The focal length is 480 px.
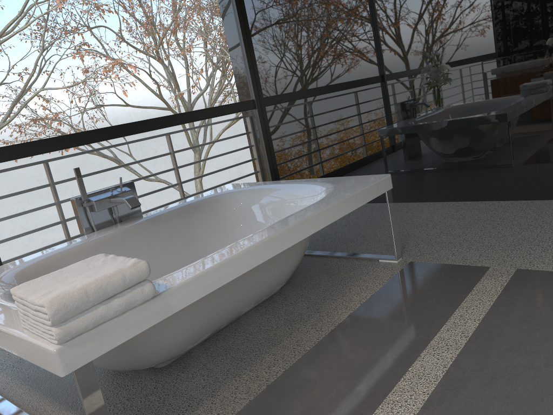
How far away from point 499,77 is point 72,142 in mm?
2945

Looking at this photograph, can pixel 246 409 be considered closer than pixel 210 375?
Yes

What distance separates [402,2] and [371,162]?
1263 millimetres

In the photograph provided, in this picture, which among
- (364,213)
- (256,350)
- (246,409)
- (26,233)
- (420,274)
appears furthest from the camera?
(26,233)

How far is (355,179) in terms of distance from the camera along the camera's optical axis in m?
2.73

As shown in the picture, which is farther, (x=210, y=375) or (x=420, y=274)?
(x=420, y=274)

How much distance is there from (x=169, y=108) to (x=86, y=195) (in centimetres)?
1490

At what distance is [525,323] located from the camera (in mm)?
1854

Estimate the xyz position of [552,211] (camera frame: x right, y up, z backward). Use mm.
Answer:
(1762, -53, -3055)

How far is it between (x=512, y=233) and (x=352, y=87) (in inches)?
70.7

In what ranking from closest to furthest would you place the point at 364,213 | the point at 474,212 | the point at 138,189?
the point at 474,212
the point at 364,213
the point at 138,189

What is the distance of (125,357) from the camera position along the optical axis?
1873 millimetres

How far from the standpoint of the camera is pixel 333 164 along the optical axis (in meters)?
4.33

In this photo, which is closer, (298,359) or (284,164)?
(298,359)

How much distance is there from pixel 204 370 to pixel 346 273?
3.45 ft

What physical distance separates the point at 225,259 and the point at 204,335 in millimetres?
570

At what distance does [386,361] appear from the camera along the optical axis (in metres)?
1.80

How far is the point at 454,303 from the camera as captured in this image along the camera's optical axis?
2123 mm

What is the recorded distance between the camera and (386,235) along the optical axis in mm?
3245

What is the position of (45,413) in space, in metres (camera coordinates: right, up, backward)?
(-0.92, -0.84, -1.92)

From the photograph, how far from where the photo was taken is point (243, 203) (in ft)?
10.3

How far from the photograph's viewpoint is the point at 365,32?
3778 mm

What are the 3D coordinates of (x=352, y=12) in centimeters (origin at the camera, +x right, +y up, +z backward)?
(61, 151, -380)
